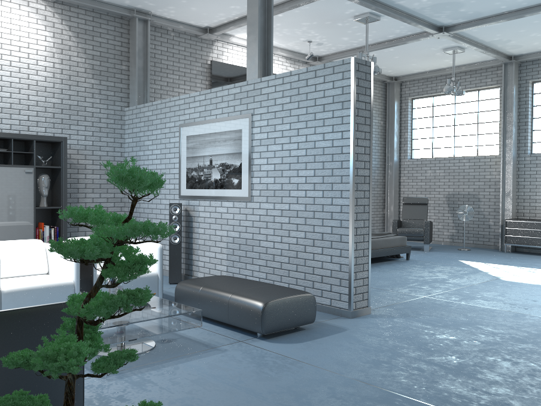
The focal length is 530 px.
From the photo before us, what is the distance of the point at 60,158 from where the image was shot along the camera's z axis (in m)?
7.11

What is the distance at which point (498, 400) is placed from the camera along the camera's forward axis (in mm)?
3154

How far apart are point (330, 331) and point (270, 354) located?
851mm

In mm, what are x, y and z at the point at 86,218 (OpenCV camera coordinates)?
(-743, 62, 2129)

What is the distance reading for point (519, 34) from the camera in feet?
30.9

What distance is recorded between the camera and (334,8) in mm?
8109

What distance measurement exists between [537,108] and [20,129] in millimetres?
9737

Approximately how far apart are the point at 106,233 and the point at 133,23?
7046 mm

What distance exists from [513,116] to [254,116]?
7037 mm

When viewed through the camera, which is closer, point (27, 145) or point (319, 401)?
point (319, 401)

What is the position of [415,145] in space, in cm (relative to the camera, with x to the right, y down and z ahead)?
(354, -140, 1307)

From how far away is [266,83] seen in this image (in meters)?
5.95

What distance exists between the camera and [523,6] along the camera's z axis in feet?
26.3

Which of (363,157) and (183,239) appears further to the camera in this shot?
(183,239)

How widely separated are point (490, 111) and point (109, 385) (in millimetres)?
10690

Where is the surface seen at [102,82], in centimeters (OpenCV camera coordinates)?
(-257, -183, 806)

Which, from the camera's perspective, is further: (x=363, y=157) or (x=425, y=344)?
(x=363, y=157)

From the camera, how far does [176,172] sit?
23.9 feet

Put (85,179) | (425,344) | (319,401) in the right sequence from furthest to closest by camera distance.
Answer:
(85,179), (425,344), (319,401)

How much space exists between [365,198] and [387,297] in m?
1.53

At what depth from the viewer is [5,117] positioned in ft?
23.4

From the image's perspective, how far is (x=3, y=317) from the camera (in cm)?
243

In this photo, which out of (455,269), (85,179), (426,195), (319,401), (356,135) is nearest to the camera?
(319,401)
